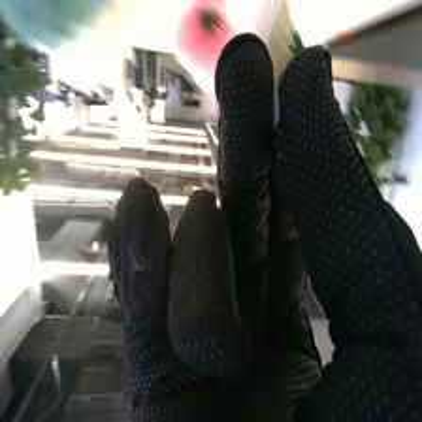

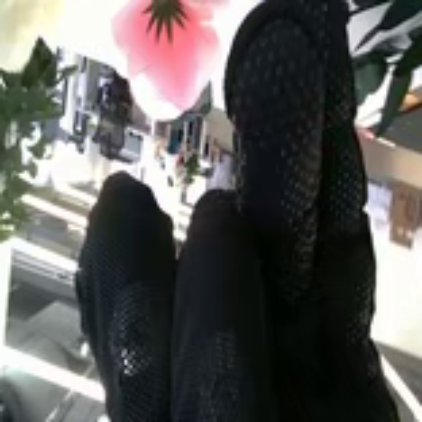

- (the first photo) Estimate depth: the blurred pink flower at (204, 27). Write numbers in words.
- Fourteen centimetres.
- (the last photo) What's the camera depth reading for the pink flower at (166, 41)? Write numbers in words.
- Thirteen centimetres.
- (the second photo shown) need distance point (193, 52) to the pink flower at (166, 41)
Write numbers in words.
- One centimetre.
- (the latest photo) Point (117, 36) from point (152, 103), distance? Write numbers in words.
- Two centimetres.
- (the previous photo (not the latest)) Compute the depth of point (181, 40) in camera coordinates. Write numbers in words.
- Fifteen centimetres.
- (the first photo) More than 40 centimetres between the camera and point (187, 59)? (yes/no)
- No.
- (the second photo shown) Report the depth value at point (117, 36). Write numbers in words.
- Fourteen centimetres.
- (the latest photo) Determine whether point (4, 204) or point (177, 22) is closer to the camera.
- Point (177, 22).
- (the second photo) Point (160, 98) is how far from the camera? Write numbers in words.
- Fourteen centimetres.
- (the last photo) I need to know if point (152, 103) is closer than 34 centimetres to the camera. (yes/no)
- Yes.
